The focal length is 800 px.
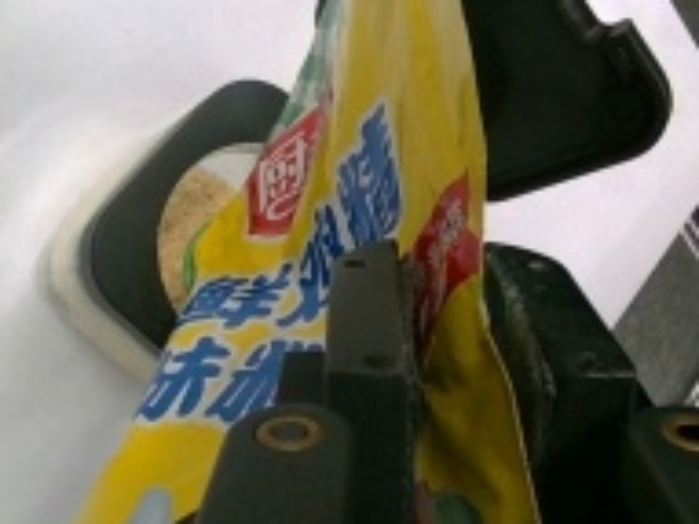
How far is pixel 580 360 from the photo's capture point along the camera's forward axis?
0.081 metres

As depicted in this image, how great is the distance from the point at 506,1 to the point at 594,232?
0.745 ft

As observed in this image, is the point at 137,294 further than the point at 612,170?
No

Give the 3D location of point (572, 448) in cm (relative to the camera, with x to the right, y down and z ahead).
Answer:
(2.3, 1.9, 8.0)

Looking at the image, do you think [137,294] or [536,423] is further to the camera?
[137,294]

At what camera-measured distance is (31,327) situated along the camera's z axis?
0.255 meters

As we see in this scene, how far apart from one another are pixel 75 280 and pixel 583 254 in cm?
23.4

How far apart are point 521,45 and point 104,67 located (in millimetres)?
152

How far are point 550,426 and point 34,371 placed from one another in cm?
21.4

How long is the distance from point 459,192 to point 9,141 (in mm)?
202

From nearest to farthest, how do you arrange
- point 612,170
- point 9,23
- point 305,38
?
point 9,23 → point 305,38 → point 612,170

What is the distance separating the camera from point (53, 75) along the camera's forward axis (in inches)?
10.37

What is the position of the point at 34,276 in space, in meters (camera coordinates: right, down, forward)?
(-0.101, 0.005, 0.257)

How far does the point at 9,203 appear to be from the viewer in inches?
10.01

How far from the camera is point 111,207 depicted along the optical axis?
19.2 cm

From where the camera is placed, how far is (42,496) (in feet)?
0.834

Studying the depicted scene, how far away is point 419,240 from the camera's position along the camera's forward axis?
10.8cm

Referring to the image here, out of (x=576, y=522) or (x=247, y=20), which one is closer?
(x=576, y=522)

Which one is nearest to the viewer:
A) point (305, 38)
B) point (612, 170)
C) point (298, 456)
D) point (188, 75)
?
point (298, 456)

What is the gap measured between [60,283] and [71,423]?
4.6cm

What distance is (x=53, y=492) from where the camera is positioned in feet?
0.840

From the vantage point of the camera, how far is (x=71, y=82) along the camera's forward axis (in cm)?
26.6

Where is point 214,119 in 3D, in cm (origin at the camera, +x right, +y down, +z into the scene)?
(-3.4, -3.6, 20.5)
